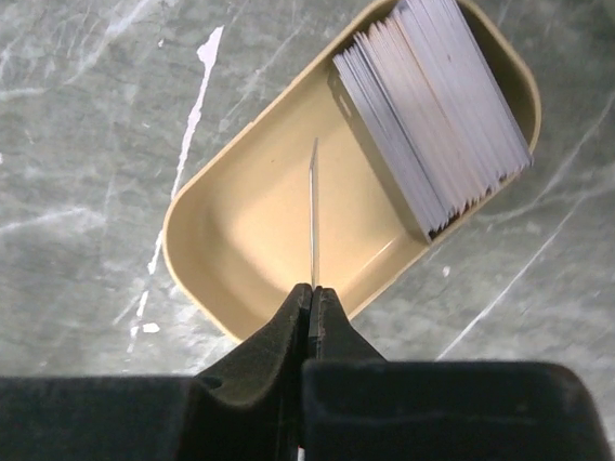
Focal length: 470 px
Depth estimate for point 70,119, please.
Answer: 26.9cm
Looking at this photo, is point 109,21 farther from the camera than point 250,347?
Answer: Yep
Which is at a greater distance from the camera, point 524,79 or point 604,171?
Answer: Point 604,171
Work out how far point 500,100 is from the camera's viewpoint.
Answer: 19.4cm
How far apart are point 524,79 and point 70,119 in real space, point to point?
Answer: 23.8cm
